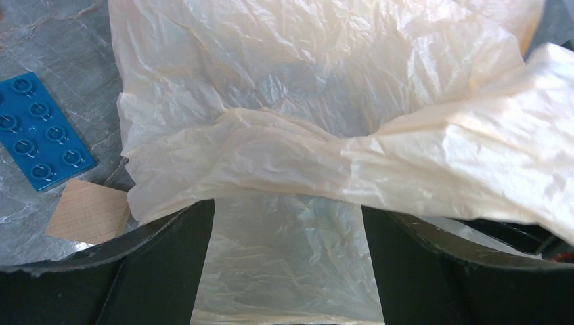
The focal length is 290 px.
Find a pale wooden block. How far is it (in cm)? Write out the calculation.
Pixel: (88, 214)
Edges: (83, 242), (97, 184)
Size in pixels = √((97 - 83)² + (242 - 184)²) = 60 px
Physical size ≈ 3.0 cm
Distance = focal length × physical size / size in pixels = 290 × 3.0 / 60 = 14.5 cm
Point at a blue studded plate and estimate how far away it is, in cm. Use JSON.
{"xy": [37, 132], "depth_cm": 16.6}
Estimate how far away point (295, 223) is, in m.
0.204
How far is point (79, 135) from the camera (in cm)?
18.1
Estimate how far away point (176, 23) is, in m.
0.189
